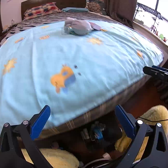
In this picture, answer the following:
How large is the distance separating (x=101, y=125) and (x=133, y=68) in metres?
0.44

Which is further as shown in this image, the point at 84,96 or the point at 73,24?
the point at 73,24

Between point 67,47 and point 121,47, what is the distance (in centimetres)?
18.5

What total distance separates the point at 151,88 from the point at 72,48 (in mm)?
1215

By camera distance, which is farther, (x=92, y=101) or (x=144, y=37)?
(x=144, y=37)

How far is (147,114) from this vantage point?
27.4cm

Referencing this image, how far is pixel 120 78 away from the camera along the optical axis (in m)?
0.17

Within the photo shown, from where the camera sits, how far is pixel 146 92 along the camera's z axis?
0.80m

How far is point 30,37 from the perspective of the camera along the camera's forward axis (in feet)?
0.81

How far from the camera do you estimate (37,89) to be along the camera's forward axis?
120 millimetres

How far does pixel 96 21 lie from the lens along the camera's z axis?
0.48 metres

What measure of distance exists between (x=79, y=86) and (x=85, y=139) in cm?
48.7

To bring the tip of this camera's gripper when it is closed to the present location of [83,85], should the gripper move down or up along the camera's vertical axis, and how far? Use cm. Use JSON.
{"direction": "up", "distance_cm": 3.1}

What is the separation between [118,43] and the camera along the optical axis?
25.4cm

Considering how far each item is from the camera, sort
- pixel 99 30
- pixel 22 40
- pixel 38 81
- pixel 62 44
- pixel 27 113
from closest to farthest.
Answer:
pixel 27 113
pixel 38 81
pixel 62 44
pixel 22 40
pixel 99 30

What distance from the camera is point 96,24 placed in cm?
27.1

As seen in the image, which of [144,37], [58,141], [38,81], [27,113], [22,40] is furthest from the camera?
[144,37]

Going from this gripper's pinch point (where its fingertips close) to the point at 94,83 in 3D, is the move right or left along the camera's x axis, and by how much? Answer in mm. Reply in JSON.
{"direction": "right", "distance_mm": 21}

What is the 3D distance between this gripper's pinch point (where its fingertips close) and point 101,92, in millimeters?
44

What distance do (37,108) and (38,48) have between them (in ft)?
0.59

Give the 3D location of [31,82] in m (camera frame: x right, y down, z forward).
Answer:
(-0.097, -0.002, 0.125)

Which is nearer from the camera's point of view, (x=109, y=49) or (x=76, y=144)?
(x=109, y=49)

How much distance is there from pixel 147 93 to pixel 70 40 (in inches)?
41.81

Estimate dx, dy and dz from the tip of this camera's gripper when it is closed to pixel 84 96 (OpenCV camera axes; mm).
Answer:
(2, -12, 7)

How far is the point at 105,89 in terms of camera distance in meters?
0.15

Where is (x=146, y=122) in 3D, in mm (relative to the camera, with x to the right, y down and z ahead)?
(278, 173, 243)

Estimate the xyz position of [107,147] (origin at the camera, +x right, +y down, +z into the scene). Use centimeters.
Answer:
(16.1, 43.1, 40.0)
